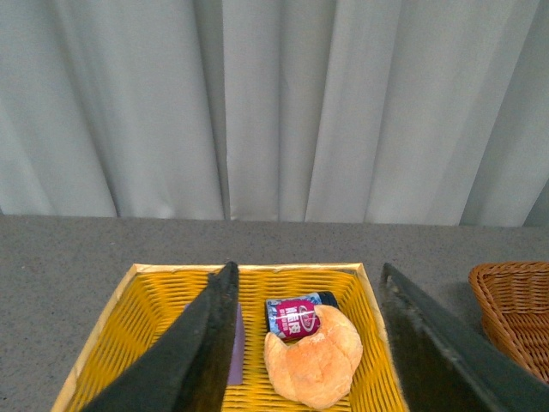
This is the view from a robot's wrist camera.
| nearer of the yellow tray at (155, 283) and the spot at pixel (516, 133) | yellow tray at (155, 283) |
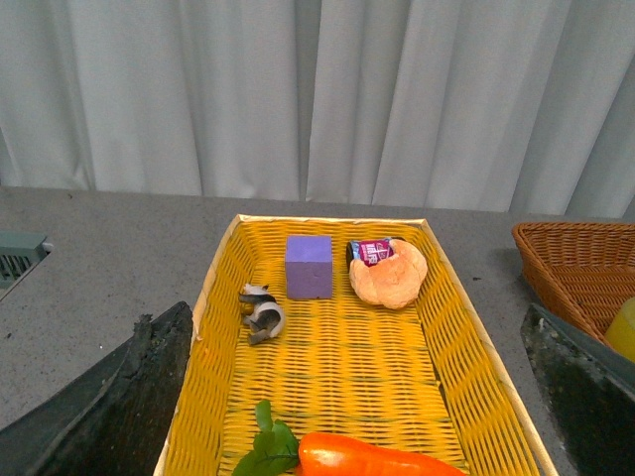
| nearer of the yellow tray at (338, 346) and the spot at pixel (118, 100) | yellow tray at (338, 346) |
